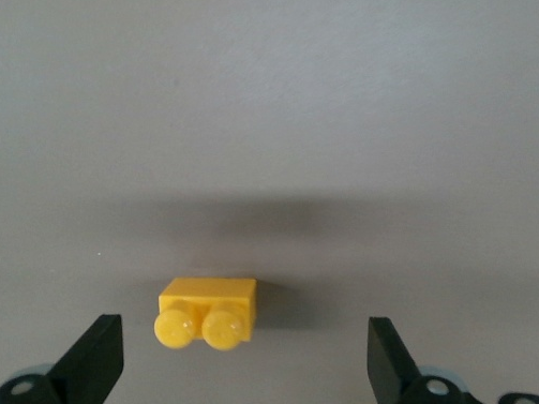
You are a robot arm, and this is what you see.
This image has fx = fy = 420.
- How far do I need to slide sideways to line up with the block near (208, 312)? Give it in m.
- 0.033 metres to the left
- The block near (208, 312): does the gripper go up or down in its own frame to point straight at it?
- down
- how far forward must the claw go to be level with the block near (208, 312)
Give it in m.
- 0.110 metres
